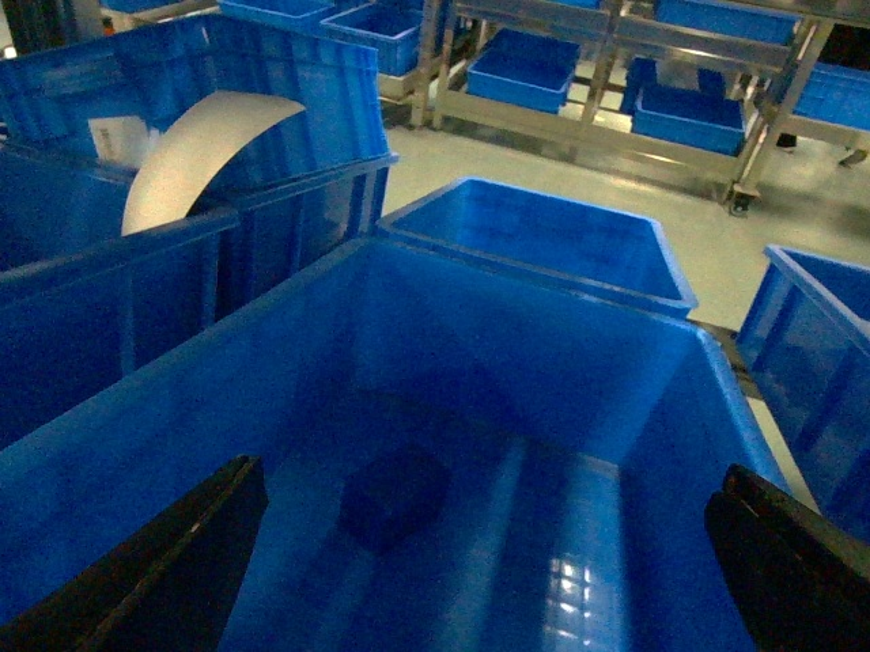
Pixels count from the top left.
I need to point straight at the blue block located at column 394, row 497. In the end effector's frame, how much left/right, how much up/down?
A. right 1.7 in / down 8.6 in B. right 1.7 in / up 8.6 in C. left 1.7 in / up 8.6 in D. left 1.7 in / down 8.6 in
D. left 1.7 in / down 8.6 in
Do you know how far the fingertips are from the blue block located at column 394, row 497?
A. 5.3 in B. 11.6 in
B. 11.6 in
